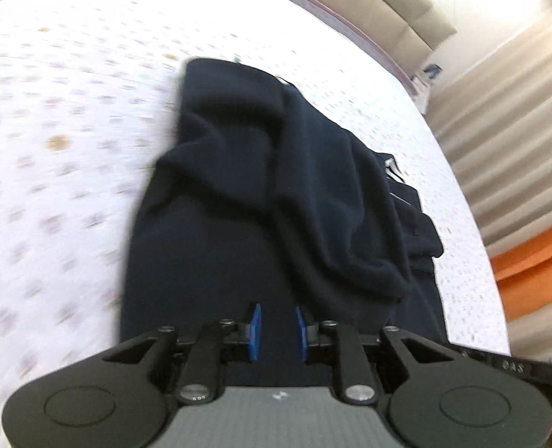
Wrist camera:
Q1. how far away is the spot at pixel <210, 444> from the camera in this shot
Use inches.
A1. Looks like 1.7 in.

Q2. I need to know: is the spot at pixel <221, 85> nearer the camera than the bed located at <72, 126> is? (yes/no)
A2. No.

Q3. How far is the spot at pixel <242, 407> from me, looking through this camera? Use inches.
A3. Approximately 2.0 in.

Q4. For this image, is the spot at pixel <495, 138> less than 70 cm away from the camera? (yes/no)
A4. No.

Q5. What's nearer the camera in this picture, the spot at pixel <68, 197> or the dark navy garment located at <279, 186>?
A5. It's the spot at pixel <68, 197>.

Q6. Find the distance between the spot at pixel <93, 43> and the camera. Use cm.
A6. Somewhere near 22.0 cm.

